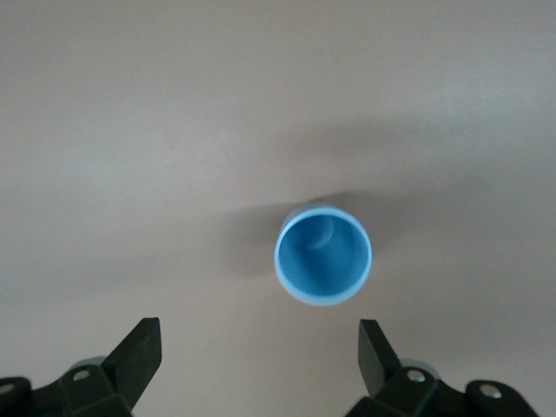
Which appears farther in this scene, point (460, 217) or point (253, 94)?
point (460, 217)

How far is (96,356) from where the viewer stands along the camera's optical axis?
0.39m

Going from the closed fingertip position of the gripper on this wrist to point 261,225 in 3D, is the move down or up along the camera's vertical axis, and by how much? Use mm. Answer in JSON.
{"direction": "up", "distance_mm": 48}

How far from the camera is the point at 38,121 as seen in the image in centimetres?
34.0

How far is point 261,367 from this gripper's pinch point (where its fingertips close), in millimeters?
259

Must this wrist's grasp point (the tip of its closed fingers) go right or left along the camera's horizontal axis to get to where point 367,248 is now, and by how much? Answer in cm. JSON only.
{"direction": "right", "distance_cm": 8.1}

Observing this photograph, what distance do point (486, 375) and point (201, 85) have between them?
462 millimetres

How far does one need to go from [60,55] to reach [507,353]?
1.923ft

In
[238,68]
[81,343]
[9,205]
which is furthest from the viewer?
[81,343]

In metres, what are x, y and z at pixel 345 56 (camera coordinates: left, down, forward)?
(-0.064, -0.154, 0.333)

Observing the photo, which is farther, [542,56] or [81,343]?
[81,343]

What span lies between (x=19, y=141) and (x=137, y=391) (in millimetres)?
333

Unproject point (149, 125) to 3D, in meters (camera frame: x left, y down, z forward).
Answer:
(0.133, -0.088, 0.342)

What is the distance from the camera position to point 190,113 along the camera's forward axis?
1.117 feet

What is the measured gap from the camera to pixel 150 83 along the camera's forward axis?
335 millimetres

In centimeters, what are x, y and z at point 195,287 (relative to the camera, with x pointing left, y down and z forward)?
(9.4, 8.3, 37.4)

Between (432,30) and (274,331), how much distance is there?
357 millimetres

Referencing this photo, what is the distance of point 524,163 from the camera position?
0.35 m

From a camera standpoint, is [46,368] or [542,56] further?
[46,368]

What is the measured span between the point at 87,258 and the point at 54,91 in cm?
17.5

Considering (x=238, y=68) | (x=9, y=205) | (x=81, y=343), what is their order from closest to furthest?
(x=238, y=68) → (x=9, y=205) → (x=81, y=343)

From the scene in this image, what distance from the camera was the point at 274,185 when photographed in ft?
1.16

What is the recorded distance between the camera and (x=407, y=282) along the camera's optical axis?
14.84 inches

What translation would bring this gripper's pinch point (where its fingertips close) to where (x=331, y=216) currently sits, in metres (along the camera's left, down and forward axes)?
(-0.064, -0.057, 0.196)

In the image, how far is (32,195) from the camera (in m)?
0.35

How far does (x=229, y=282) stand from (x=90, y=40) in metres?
0.28

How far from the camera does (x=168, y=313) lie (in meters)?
0.38
